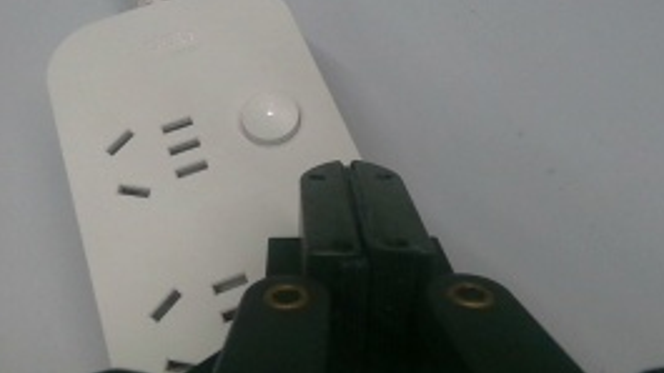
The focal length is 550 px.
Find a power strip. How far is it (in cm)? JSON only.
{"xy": [196, 116], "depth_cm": 13.4}
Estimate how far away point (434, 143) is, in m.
0.17
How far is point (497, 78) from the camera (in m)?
0.18
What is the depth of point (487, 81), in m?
0.18
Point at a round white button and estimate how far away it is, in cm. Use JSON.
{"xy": [271, 113], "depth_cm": 13.3}
